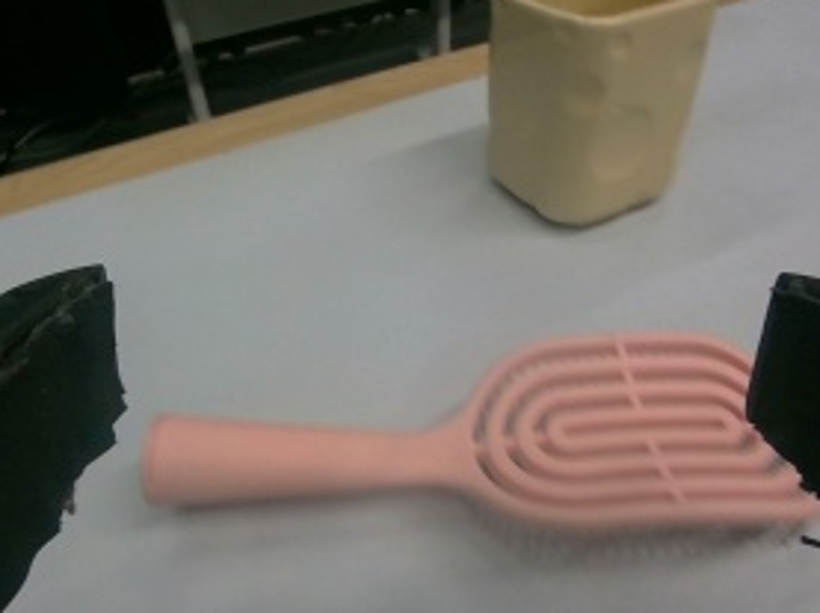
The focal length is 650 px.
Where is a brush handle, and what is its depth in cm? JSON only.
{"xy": [214, 460], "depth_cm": 21.1}
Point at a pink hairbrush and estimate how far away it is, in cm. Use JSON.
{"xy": [602, 439], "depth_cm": 20.3}
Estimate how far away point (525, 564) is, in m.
0.207
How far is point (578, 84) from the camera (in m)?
0.284
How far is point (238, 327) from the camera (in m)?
0.303
